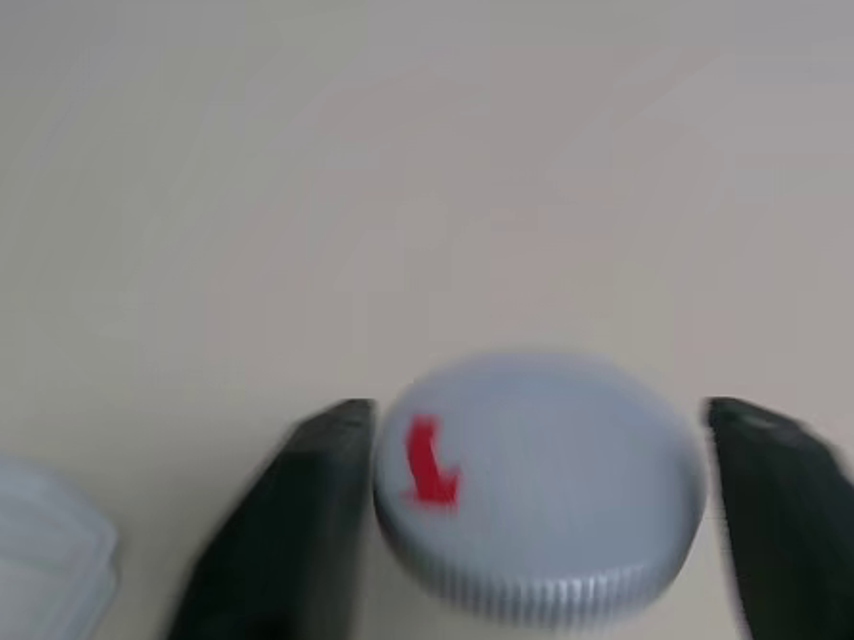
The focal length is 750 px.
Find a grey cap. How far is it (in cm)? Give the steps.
Pixel: (542, 483)
Edges: (374, 471), (703, 504)
Size in the image = √((703 - 374)² + (504 - 471)²) = 331 px
True size ≈ 4.9 cm
Depth = focal length · true size / size in the image = 750 · 4.9 / 331 = 11.1 cm
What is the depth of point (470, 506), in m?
0.105
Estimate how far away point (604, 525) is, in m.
0.103
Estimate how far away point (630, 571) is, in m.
0.099
